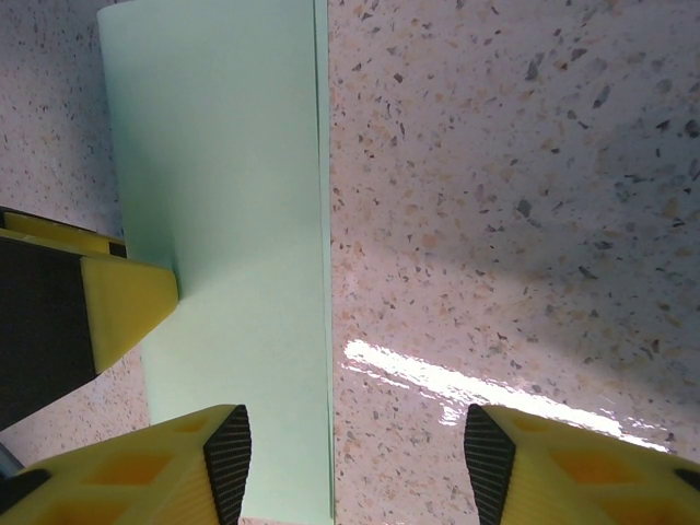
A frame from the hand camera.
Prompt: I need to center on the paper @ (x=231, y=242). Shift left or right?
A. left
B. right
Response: A. left

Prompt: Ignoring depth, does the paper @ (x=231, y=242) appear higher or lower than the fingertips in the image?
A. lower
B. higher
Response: B. higher

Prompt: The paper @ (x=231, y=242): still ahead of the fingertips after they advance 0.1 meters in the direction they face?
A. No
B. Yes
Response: A. No

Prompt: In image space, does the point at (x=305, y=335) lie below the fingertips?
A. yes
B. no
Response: B. no

